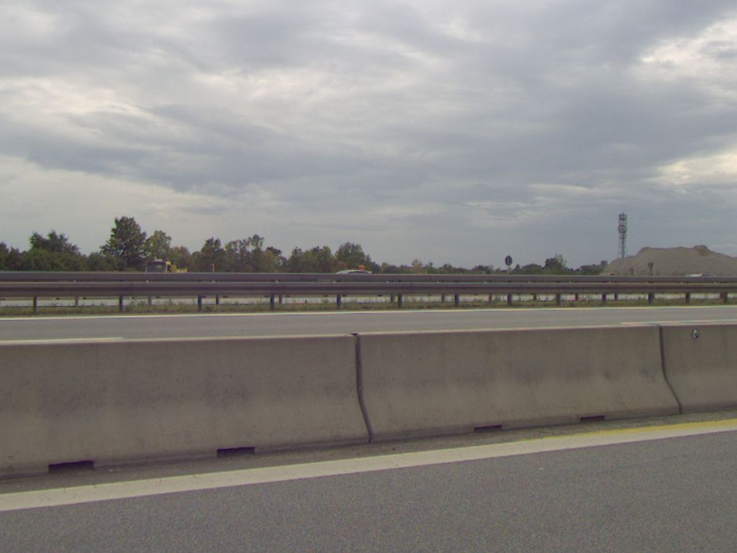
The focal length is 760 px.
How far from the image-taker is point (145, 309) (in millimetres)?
16739

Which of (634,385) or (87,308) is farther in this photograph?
(87,308)

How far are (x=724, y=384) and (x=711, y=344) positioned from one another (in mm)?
410

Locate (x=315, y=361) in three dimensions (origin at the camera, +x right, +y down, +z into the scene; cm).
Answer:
(-44, 64, 603)

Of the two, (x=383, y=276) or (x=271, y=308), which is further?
(x=383, y=276)

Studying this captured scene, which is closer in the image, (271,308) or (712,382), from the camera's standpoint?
(712,382)

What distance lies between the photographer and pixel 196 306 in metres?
18.2

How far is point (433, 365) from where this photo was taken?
6.72 m

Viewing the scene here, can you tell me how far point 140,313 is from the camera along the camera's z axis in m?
15.7

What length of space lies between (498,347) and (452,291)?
52.0ft

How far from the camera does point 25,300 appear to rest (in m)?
19.6

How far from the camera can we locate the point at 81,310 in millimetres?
15968

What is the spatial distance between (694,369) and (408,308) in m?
11.5

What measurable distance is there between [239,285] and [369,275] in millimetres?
6704

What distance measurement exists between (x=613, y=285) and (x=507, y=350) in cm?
1987

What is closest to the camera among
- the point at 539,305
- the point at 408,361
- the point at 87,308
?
the point at 408,361

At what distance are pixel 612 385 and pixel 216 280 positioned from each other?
1242 centimetres

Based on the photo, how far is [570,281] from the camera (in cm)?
2508

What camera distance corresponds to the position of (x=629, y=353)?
7945mm

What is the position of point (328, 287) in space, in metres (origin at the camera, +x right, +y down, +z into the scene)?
(-1.10, 0.27, 20.14)

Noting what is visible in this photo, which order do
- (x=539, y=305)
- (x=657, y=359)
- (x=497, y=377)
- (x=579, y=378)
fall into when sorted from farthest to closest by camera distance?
(x=539, y=305), (x=657, y=359), (x=579, y=378), (x=497, y=377)

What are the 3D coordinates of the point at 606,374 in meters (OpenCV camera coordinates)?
(2.25, 0.89, 7.74)

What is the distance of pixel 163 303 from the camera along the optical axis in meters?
18.4
